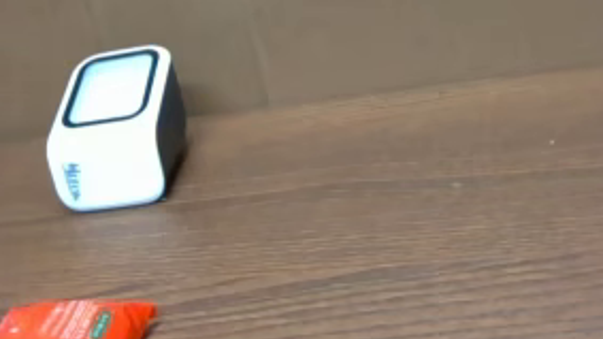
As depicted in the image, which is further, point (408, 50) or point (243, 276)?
point (408, 50)

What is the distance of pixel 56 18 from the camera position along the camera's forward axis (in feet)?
2.173

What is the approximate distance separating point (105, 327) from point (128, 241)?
133 millimetres

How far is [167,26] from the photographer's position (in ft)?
2.127

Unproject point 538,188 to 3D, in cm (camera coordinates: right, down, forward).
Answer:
(15.6, 1.2, 45.7)

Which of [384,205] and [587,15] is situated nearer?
[384,205]

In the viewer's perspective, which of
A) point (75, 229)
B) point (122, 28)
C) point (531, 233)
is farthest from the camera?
point (122, 28)

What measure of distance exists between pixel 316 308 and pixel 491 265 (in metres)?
0.103

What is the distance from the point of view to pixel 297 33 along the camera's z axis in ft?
2.073

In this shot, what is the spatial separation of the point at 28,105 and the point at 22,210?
0.179 metres

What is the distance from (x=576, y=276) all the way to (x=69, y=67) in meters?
0.517

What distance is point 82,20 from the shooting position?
65.9 centimetres

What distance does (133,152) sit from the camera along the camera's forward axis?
0.520 m

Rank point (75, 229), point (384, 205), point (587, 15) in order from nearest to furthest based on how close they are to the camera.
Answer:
1. point (384, 205)
2. point (75, 229)
3. point (587, 15)

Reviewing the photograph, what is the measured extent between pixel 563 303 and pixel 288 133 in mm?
304

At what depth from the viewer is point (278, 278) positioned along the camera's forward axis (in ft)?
1.403

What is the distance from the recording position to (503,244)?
1.360 ft

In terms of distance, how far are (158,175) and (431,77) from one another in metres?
0.267

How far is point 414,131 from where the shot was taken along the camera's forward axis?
1.855 feet

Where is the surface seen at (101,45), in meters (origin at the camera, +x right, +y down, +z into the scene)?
(-0.196, -0.121, 0.669)

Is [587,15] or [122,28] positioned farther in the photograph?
[122,28]

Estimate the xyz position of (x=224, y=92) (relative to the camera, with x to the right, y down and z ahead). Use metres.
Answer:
(-0.075, -0.076, 0.674)

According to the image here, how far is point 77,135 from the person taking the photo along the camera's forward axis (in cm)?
52.8
